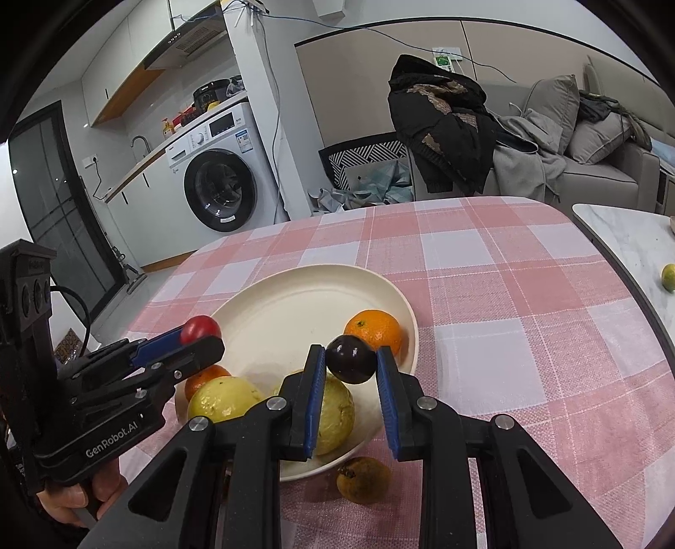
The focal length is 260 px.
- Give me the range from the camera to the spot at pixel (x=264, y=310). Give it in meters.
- Roughly 0.252 meters.
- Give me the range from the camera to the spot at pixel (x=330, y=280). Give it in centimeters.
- Its depth is about 24.6 centimeters.
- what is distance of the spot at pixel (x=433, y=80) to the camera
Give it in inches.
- I'd estimate 27.1 inches.
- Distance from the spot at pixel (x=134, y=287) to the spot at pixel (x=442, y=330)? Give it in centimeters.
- Best guess: 258.9 centimeters.
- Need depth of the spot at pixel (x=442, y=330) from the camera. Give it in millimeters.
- Depth: 189 millimeters.
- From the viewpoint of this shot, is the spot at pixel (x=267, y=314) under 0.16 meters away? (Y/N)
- N
